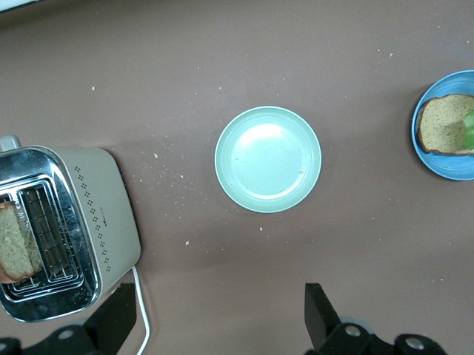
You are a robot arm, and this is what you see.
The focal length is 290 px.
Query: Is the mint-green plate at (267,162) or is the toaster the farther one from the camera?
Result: The mint-green plate.
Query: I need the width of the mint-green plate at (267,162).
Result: 19.9 cm.
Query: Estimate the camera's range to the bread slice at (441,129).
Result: 52.6 cm.
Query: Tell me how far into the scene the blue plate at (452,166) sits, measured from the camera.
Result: 54.4 cm.
